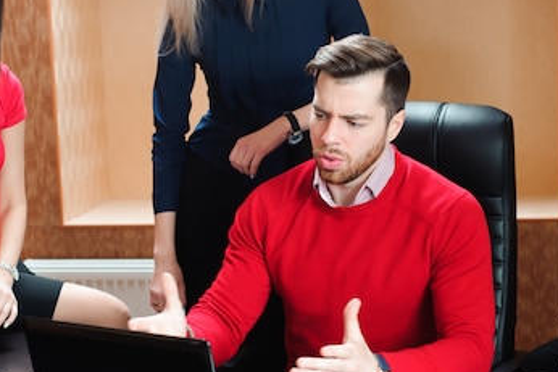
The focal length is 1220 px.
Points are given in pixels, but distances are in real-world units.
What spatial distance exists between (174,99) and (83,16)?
1.55m

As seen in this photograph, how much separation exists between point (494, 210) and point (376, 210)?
0.31 meters

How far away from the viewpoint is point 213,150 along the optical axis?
2.93 m

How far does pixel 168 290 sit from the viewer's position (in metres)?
2.09

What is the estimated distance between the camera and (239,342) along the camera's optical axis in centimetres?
229

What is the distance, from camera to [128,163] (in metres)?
4.61

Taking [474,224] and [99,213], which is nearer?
[474,224]

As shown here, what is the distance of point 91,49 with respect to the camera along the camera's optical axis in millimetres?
4442

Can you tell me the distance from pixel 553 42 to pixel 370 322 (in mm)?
2039

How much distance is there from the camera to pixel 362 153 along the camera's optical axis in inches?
87.3

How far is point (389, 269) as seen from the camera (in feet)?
7.23

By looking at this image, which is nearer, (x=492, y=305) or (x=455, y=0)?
(x=492, y=305)

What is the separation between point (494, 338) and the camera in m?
2.26

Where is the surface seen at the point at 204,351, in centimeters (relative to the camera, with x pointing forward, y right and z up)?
(161, -10, -22)

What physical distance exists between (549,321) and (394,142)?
4.82ft

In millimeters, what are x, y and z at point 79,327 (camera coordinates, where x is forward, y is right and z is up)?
(1746, -283, -202)

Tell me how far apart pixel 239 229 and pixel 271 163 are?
0.55 meters

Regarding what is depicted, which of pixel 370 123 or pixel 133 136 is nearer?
pixel 370 123

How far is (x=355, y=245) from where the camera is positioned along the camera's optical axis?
222 centimetres

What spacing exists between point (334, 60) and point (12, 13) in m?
2.11

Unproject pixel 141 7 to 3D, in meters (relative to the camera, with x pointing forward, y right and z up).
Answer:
(4.49, -0.50, 0.66)
